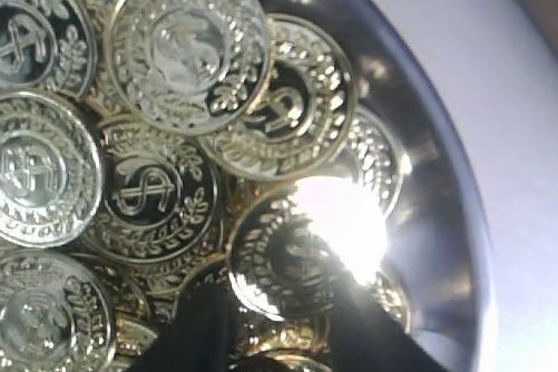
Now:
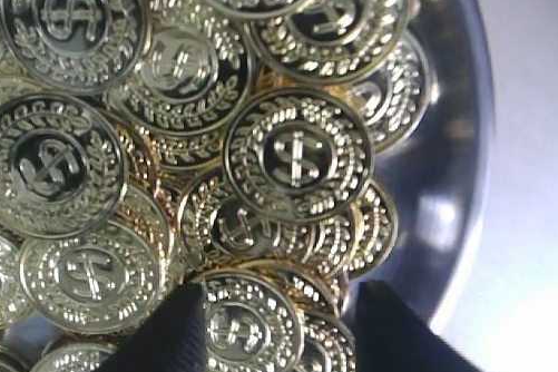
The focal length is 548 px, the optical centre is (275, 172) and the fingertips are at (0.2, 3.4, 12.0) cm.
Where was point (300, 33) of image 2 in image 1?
[254, 135]
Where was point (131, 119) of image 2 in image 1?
[108, 256]
